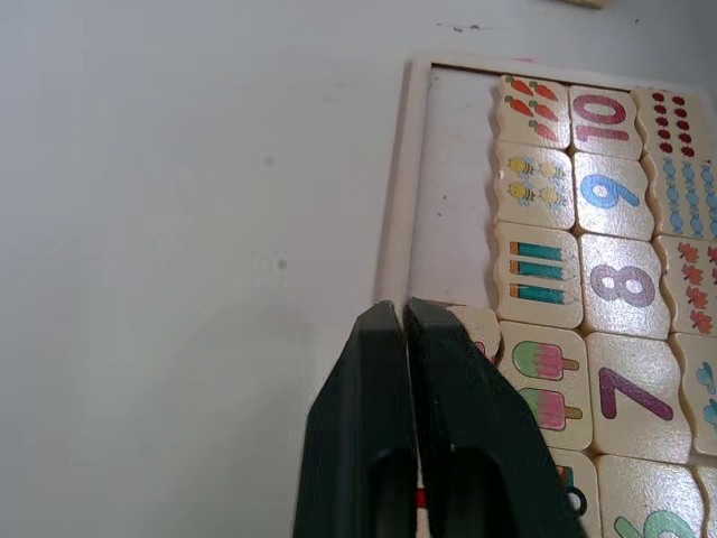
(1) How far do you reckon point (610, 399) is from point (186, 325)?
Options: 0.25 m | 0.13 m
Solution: 0.13 m
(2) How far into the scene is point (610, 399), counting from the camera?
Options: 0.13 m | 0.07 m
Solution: 0.13 m
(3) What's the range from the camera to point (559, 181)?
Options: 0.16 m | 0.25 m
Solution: 0.16 m
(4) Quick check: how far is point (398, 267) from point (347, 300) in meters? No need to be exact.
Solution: 0.02 m
